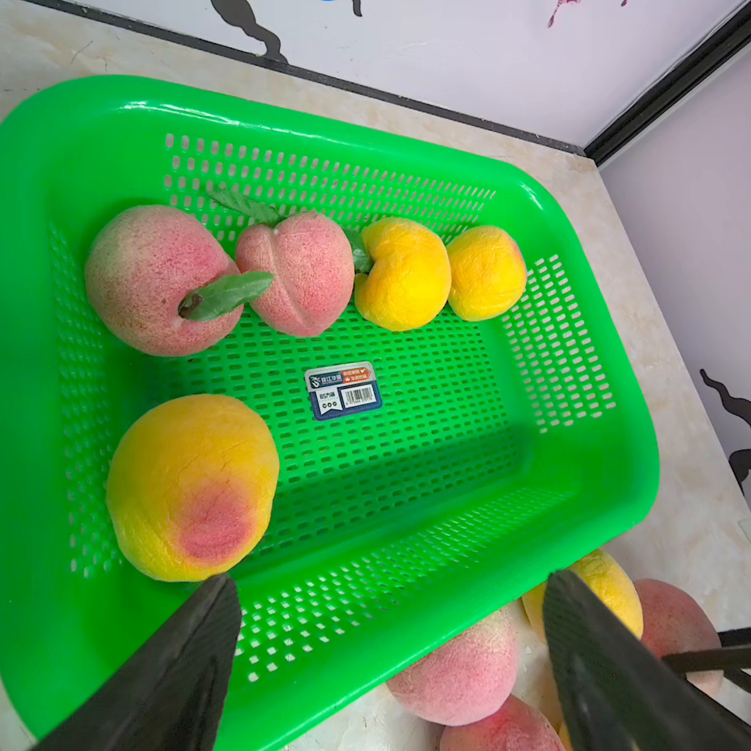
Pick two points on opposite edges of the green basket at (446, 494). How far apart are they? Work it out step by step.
Real size ≈ 26.8 cm
Edge pixels: (314, 116), (328, 715)
Size in pixels = sqrt((328 - 314)^2 + (715 - 116)^2) = 599 px
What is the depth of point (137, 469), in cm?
16.7
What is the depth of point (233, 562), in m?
0.182
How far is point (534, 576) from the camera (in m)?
0.219
